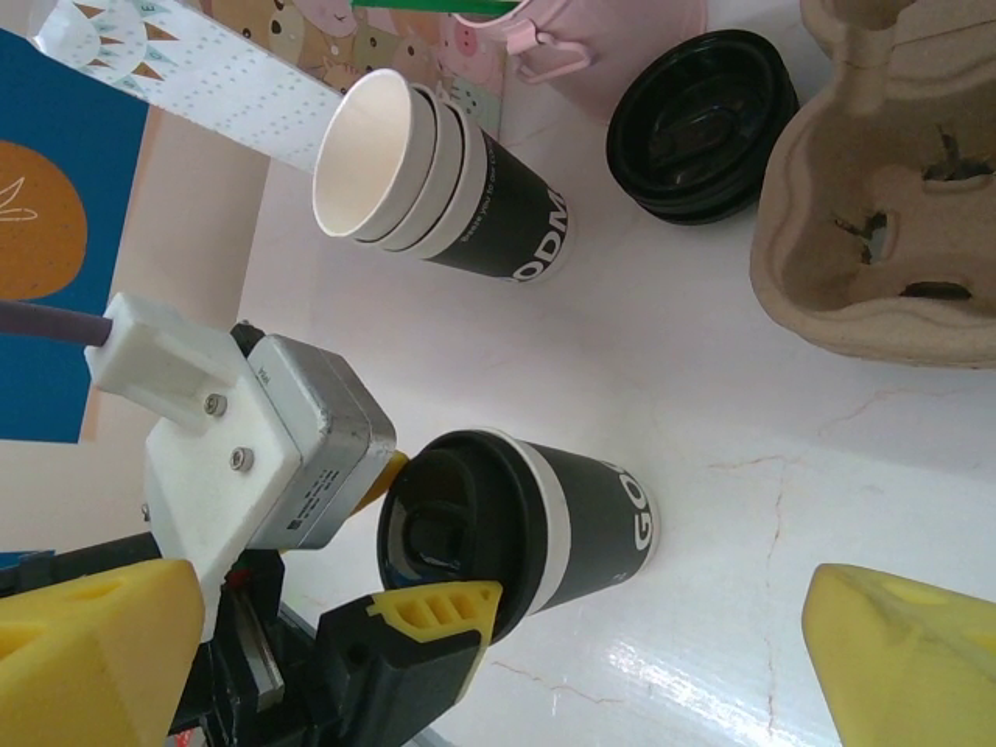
Is the gripper's fingertip position short of the black lid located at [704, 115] after moving 43 cm forward?

No

When the black lid is moved to the cup, does it go right or left in the photo?

Left

The direction from the black lid to the cup in the image: down or up?

Down

